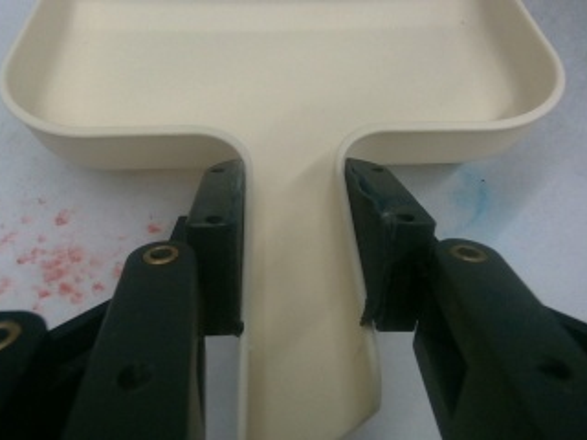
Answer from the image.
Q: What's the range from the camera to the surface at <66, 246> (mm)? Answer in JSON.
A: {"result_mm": 131}
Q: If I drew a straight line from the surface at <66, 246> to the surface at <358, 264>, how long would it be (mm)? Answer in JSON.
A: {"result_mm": 100}
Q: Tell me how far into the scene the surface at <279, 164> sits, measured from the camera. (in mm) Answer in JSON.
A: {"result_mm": 124}
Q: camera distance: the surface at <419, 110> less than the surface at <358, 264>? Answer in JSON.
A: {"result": false}
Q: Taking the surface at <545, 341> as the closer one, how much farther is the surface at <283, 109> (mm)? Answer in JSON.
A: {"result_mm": 83}
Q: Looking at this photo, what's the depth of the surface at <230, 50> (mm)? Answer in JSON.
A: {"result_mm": 149}
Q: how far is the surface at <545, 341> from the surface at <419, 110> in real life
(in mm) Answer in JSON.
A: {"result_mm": 100}
